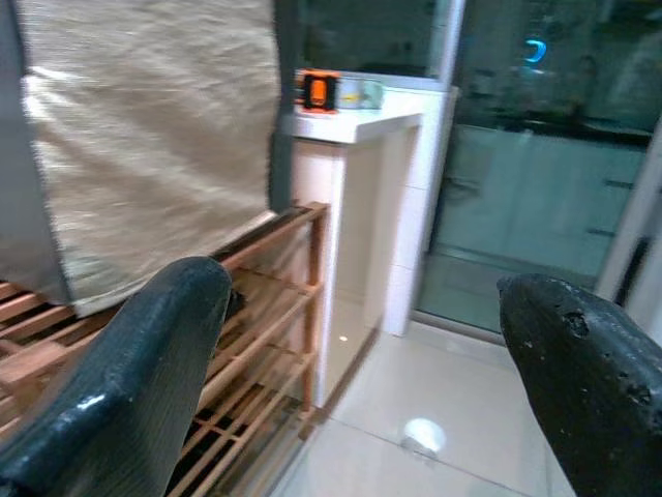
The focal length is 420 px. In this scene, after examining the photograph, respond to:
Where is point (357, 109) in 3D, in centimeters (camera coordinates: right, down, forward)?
(6.2, -34.3, 107.6)

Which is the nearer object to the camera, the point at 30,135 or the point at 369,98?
the point at 30,135

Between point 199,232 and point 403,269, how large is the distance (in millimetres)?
890

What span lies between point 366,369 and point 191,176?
927 millimetres

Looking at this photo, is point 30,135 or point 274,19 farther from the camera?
point 274,19

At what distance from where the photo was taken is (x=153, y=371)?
0.205 feet

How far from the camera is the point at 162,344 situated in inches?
2.57

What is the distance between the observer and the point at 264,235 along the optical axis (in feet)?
2.231

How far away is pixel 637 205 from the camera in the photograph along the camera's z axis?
1120 millimetres

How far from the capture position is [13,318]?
44.8 centimetres

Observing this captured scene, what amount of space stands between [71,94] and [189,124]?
0.127m

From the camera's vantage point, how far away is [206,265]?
91 millimetres

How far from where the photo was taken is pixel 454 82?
1.177 meters

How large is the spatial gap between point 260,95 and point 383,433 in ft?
2.829

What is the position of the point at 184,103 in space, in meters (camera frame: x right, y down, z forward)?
(-0.161, -0.151, 0.450)

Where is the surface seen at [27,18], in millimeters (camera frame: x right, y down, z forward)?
(-243, -177, 330)

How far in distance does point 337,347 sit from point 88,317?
673mm

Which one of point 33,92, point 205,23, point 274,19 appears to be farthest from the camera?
point 274,19

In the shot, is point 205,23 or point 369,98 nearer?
point 205,23

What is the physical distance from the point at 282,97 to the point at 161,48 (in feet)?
0.778

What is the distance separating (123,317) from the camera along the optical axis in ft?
0.224

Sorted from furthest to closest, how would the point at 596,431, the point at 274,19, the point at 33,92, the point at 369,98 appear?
1. the point at 369,98
2. the point at 274,19
3. the point at 33,92
4. the point at 596,431

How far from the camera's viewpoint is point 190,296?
0.253 ft
